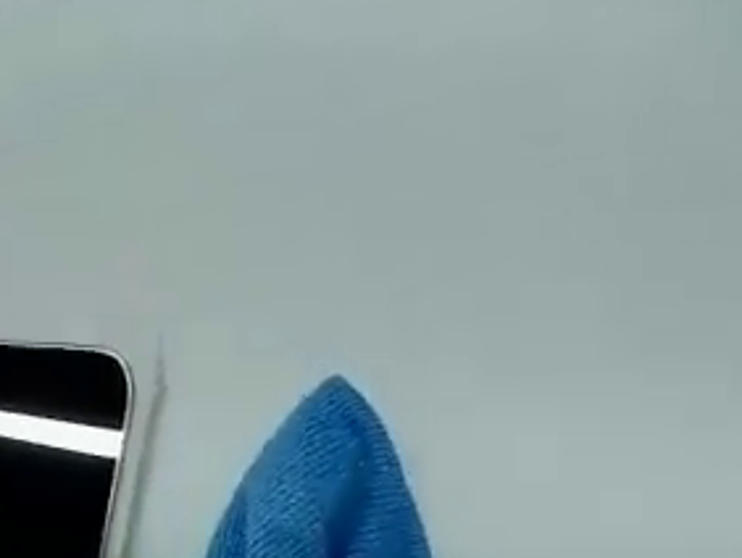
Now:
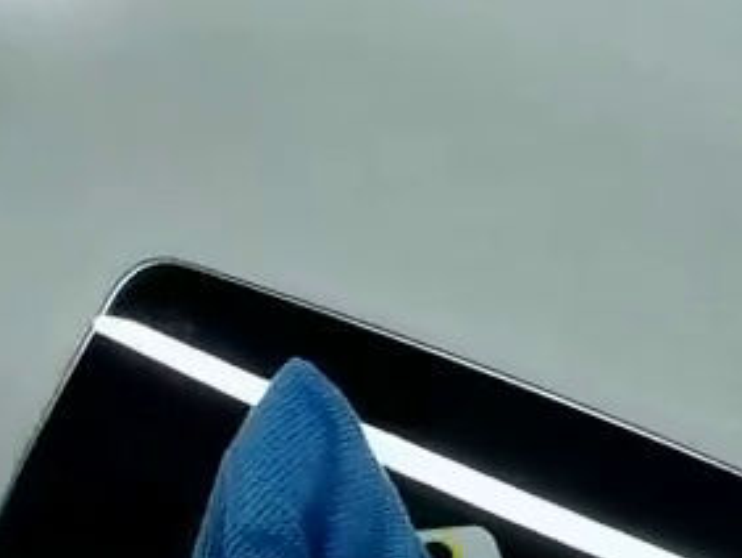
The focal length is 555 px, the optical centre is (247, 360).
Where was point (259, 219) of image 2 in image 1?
out of view
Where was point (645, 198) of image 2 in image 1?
[41, 171]
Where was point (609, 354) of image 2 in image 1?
out of view
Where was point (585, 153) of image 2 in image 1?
[9, 160]
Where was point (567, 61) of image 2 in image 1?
[29, 91]
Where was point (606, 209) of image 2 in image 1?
[9, 194]
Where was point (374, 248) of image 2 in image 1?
out of view
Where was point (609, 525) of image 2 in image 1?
out of view
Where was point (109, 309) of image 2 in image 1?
out of view
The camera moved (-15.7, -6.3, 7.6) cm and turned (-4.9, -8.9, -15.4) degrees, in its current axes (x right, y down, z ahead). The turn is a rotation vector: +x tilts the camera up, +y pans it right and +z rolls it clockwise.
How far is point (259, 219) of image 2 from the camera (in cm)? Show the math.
In image 1: out of view, so can't triangulate
Depth ≈ 18.1 cm
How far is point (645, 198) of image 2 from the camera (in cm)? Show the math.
In image 1: (41, 171)
Lens distortion: too large to triangulate
Depth ≈ 14.0 cm
